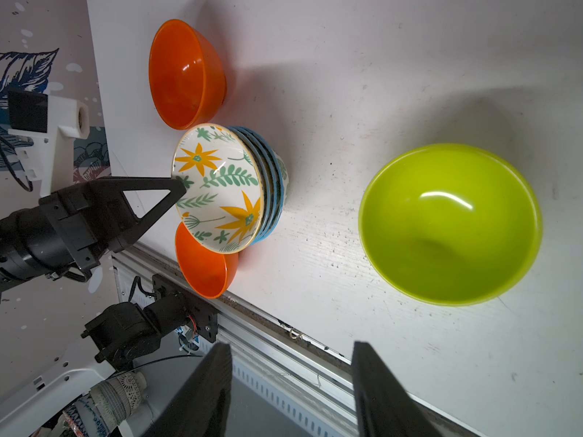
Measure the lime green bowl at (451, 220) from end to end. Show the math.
True span ≈ 11.0 cm
Edge pixels: (450, 144), (450, 304)
Apparent span = 304 - 144 = 160 px
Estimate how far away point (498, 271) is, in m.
0.174
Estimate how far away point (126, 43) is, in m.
0.420
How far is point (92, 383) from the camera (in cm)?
35.2
